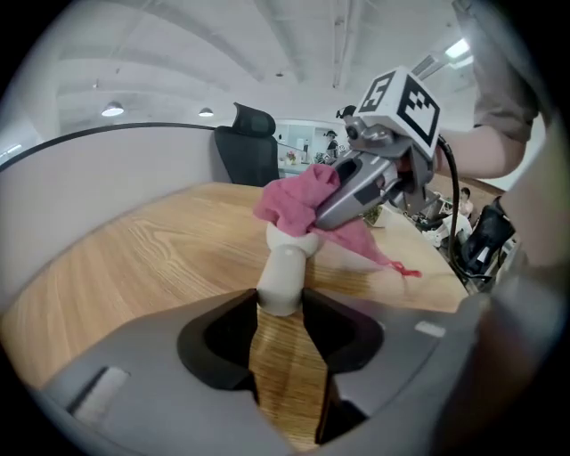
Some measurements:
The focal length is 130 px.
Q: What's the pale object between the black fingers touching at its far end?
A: Its far end is up against the pink cloth.
Q: How far is the spot at pixel (386,184) from me, looking through this camera?
A: 11.3 cm
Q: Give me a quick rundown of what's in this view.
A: A gripper with black fingers is holding a pale, rounded object over a wood-grain table. A second grey gripper, with a black-and-white marker cube on it and a person's arm behind it, is holding a pink cloth against that object. A black office chair and a bright room with ceiling lights are in the background.
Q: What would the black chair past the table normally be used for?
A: Sitting at a desk
